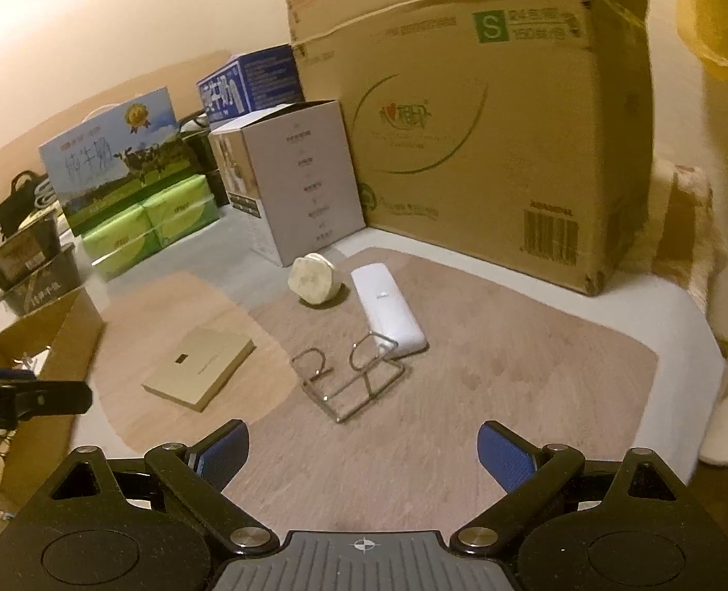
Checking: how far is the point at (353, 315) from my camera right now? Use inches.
The point at (353, 315) sits about 14.3 inches away.
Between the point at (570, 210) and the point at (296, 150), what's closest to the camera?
It's the point at (570, 210).
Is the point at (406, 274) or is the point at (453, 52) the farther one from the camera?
It's the point at (406, 274).
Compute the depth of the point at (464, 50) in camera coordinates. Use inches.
It's about 11.0 inches away.
